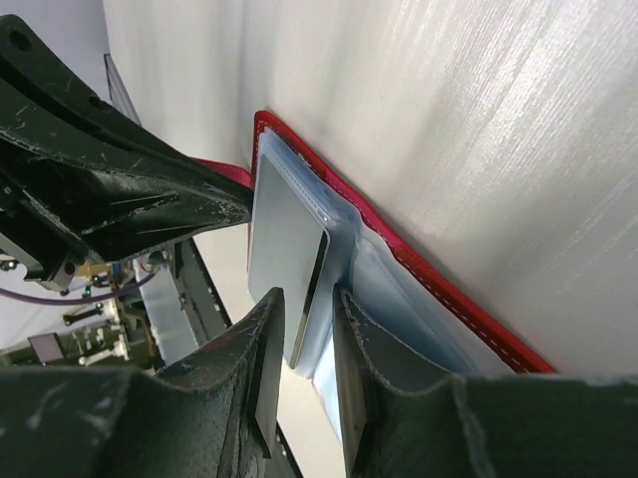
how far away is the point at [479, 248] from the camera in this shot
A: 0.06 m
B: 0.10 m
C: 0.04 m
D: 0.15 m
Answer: B
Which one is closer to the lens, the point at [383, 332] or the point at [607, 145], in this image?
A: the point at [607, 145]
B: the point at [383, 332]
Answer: A
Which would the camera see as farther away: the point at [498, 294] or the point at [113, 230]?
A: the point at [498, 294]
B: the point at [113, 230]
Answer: B
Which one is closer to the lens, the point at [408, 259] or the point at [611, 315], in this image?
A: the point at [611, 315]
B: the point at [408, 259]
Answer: A
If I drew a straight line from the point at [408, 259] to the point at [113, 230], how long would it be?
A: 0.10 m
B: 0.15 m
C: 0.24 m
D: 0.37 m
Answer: B
